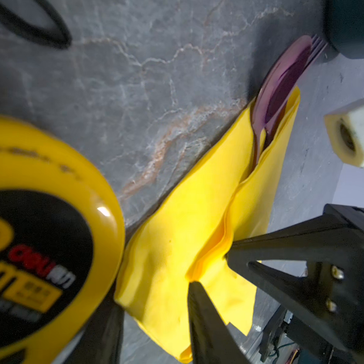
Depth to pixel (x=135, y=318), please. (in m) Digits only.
0.097

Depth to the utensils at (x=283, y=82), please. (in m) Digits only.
0.142

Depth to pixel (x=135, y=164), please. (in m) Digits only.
0.086

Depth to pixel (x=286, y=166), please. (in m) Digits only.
0.232

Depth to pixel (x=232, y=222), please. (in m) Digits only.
0.155

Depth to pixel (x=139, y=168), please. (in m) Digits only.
0.088

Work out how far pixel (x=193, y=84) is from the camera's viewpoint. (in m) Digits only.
0.101

